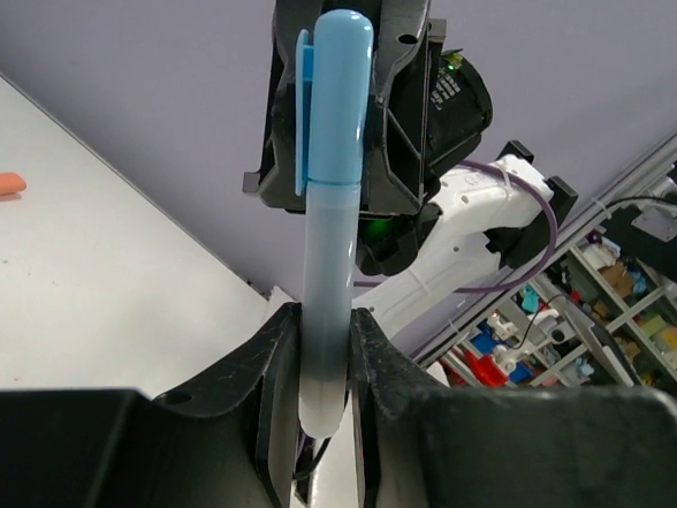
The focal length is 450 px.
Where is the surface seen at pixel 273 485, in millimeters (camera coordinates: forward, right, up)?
(62, -9, -32)

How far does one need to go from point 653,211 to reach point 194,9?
0.813 m

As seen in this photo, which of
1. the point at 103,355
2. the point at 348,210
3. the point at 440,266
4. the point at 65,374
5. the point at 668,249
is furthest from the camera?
the point at 668,249

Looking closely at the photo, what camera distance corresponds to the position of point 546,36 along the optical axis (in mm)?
679

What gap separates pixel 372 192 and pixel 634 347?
4749 millimetres

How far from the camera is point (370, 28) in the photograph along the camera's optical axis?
0.343 feet

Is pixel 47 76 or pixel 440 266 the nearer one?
pixel 440 266

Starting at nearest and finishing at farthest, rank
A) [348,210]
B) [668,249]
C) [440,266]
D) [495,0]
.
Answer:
[348,210], [440,266], [495,0], [668,249]

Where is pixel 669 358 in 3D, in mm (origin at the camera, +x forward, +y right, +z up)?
(3895, 2930, -927)

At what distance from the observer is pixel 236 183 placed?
76.6 cm

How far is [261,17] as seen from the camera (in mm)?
676

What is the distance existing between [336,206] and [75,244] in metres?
0.494

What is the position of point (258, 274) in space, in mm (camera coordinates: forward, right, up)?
(826, -146, -38)

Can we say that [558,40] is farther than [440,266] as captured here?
Yes

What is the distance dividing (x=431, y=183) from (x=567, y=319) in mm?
715

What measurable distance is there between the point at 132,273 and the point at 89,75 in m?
0.362

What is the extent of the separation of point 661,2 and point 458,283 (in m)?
0.548

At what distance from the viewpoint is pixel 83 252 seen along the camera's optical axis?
509 millimetres

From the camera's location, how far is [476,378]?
56.32 inches

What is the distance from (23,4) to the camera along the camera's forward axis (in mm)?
667

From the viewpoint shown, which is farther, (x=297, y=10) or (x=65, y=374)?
(x=65, y=374)

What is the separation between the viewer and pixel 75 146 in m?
0.657

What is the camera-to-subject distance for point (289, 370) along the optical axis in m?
0.090
